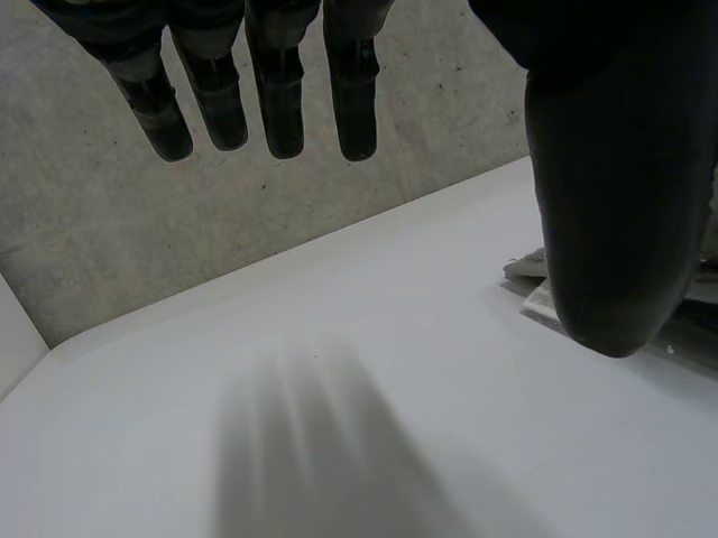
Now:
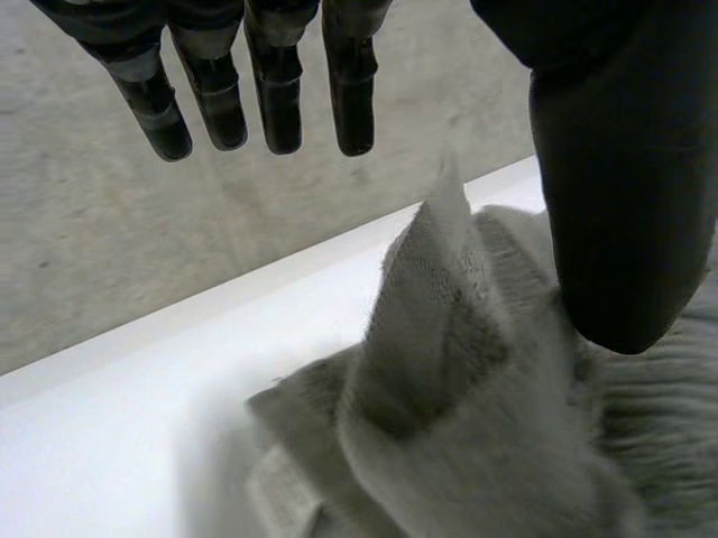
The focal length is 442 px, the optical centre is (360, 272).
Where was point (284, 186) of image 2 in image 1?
[446, 125]
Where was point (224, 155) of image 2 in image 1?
[399, 97]
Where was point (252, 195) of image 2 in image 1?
[419, 133]
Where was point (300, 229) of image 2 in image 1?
[456, 164]
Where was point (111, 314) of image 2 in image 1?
[307, 229]
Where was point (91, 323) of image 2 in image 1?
[293, 235]
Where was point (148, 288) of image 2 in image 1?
[335, 210]
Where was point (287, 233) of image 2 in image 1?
[445, 168]
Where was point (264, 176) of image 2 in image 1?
[430, 116]
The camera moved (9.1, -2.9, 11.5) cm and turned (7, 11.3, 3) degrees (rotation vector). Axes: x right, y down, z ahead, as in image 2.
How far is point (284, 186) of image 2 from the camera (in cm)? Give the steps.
Same point in image 1: (446, 125)
Lens distortion: small
Corrected for the turn = (446, 125) rotated by (-7, -11.3, -3) degrees = (350, 183)
Shift in x = 350 - 284 = 66 px
Pixels from centre = 350 - 360 = -10 px
Depth = (focal length * move right - pixels from centre * move ahead) / shift = (442 * 9.1 - (-10) * 11.5) / 66 = (4022.2 - (-115)) / 66 = 4137.2 / 66 = 62.7 cm
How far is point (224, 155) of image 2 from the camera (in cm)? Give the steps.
Same point in image 1: (399, 97)
Lens distortion: small
Corrected for the turn = (399, 97) rotated by (-7, -11.3, -3) degrees = (304, 157)
Shift in x = 304 - 224 = 80 px
Pixels from centre = 304 - 360 = -56 px
Depth = (focal length * move right - pixels from centre * move ahead) / shift = (442 * 9.1 - (-56) * 11.5) / 80 = (4022.2 - (-644)) / 80 = 4666.2 / 80 = 58.3 cm
